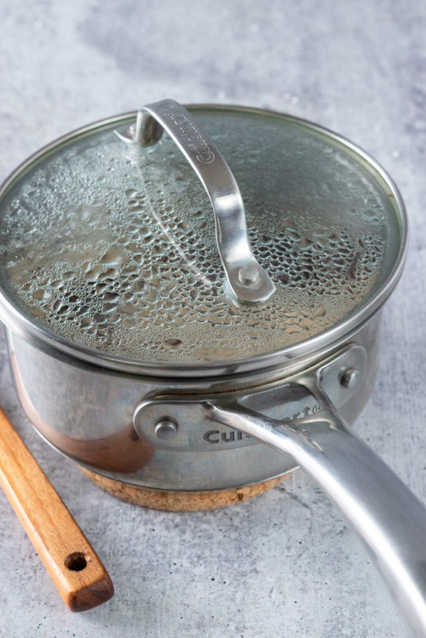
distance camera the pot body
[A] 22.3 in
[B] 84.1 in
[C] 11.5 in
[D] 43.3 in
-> A
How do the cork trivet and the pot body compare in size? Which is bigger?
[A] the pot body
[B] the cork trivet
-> A
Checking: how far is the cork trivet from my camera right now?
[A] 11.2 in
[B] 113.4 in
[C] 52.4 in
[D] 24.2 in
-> D
